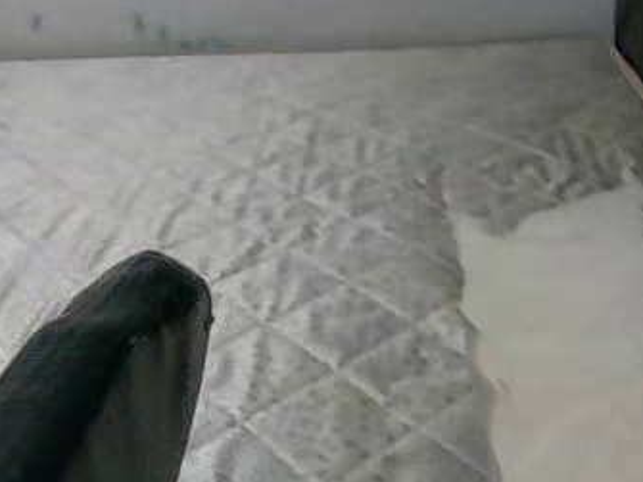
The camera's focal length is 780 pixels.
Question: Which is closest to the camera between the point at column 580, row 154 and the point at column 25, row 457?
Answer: the point at column 25, row 457

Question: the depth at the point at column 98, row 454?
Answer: ~7.0 cm

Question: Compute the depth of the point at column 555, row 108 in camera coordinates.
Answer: ~112.8 cm

